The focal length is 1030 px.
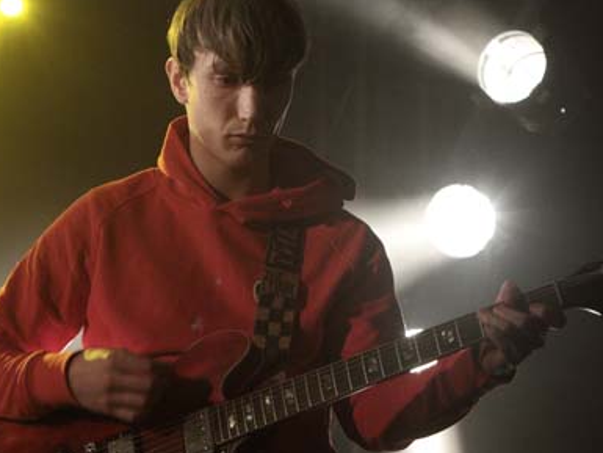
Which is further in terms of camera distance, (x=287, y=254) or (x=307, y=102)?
(x=307, y=102)

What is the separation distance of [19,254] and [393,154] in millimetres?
1067

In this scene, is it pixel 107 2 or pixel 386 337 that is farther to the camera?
pixel 107 2

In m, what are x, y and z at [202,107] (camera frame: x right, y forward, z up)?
(-0.23, 2.39, 0.27)

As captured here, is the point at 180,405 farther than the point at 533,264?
No

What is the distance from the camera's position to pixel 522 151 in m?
2.87

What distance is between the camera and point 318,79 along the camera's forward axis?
2.92 m

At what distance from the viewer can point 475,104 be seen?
9.52 feet

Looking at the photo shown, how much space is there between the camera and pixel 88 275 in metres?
2.32

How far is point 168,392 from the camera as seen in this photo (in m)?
2.05

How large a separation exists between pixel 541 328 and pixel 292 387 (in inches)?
19.5

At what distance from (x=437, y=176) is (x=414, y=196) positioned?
0.09 m

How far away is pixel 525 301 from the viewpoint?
1.88 m

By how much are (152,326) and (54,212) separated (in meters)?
0.74

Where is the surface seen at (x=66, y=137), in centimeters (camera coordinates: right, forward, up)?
(-65, 288, 25)

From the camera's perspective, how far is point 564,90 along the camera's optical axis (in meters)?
2.81

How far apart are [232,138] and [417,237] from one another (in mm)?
714

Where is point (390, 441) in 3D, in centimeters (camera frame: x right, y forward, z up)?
(20, 224, -47)

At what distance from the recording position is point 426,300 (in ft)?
9.29

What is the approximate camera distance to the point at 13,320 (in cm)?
234

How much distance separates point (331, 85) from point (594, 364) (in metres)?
1.07
